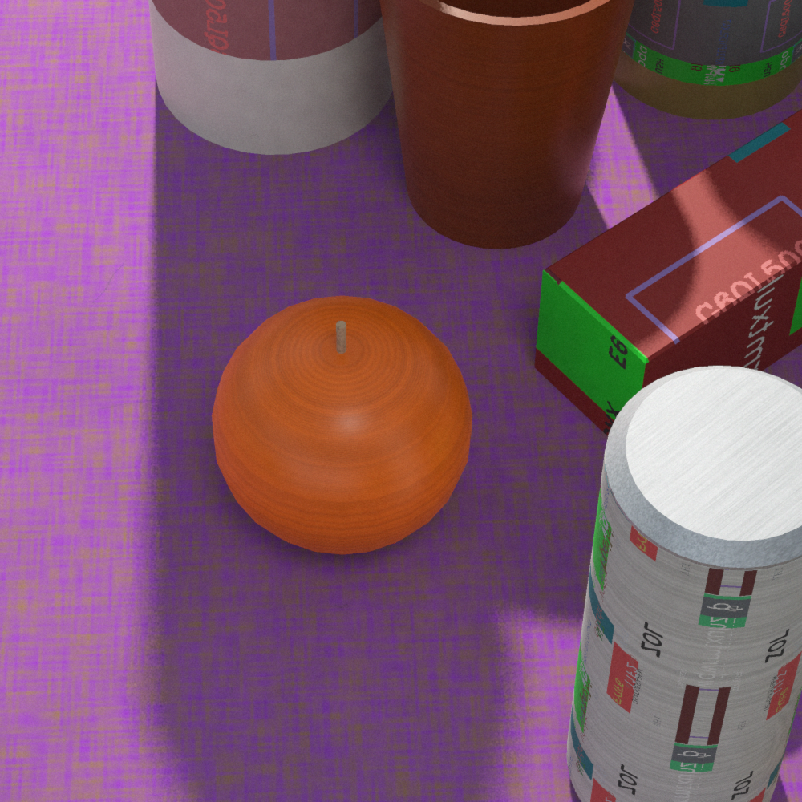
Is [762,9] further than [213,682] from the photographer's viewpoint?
Yes

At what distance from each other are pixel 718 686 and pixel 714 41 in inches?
10.22

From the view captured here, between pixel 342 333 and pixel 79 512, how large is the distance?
3.98 inches

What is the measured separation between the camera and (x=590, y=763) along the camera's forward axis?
596mm

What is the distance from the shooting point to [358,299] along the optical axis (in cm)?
64.5

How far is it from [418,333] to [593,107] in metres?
0.097

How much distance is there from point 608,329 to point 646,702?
0.436 feet

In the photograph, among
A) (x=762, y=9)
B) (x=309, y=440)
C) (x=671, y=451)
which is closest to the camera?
(x=671, y=451)

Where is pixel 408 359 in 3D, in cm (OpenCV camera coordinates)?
(0.2, -1.1, 62.8)

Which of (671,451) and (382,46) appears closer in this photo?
(671,451)

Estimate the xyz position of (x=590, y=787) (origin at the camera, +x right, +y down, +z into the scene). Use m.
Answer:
(0.046, 0.094, 0.603)

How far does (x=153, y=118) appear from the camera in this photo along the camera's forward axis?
2.499ft

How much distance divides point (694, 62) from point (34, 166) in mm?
202

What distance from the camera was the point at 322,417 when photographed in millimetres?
618

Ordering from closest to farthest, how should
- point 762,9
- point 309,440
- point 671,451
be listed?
point 671,451 → point 309,440 → point 762,9

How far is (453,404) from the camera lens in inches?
24.96

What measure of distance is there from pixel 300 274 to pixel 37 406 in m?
0.088

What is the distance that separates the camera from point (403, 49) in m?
0.674

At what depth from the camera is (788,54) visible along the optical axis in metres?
0.753

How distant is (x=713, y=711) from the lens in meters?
0.552

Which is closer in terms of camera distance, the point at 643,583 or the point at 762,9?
the point at 643,583

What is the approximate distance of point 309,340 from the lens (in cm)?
62.9

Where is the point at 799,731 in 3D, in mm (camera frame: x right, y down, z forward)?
(102, 84, 632)
